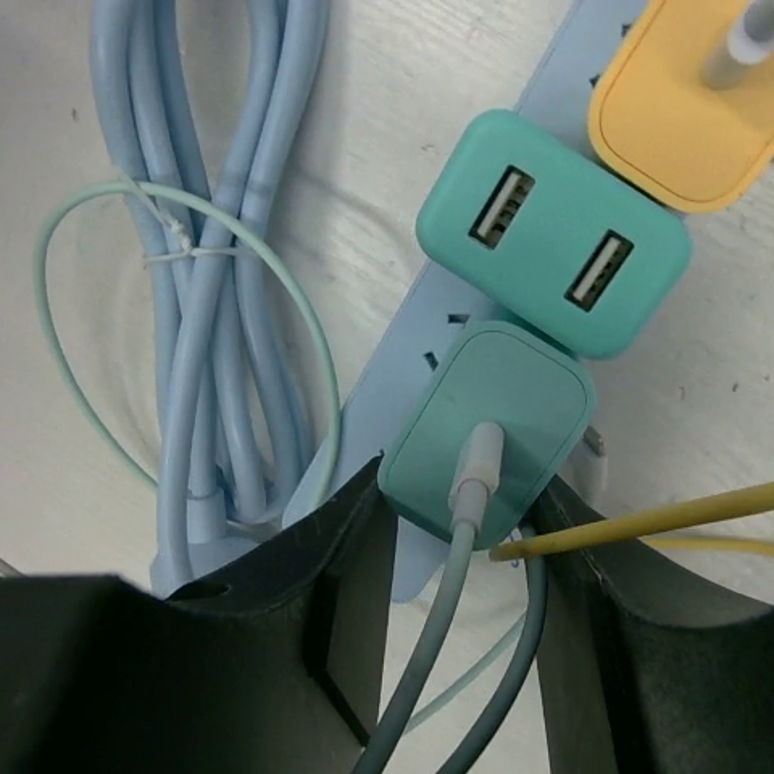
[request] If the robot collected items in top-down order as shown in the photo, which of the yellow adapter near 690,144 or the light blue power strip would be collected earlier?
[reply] The yellow adapter.
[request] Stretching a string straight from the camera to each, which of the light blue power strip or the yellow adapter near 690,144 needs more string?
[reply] The light blue power strip.
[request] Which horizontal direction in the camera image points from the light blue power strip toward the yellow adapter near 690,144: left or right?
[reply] Right.
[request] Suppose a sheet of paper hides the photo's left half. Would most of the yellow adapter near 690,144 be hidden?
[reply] No.
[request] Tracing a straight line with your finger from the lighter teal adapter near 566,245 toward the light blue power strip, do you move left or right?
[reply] Left.
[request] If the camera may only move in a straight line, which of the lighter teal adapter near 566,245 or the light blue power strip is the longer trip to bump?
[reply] The light blue power strip.
